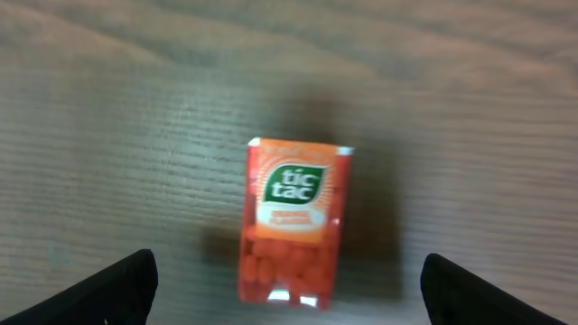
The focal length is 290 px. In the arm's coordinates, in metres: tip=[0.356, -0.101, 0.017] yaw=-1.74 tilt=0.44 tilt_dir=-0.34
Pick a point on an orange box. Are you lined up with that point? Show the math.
Orange box: at (294, 230)
Spot straight below the gripper: (283, 262)
Offset right in the image ≈ 0.004 m
Offset up in the image ≈ 0.012 m
Image right, in the arm's axes = (cos(yaw), sin(yaw)) = (cos(-1.74), sin(-1.74)) = (-0.168, -0.986)
Image up, in the arm's axes = (-sin(yaw), cos(yaw)) = (0.986, -0.168)
Move = offset right × image right + offset up × image up = 0.004 × (-0.168, -0.986) + 0.012 × (0.986, -0.168) = (0.011, -0.006) m
Target = tip + move = (0.356, -0.101) + (0.011, -0.006) = (0.367, -0.107) m
Length of the move = √(0.011² + (-0.006)²) = 0.013 m
Lined up (within 0.02 m)? 0.013 < 0.02, so yes
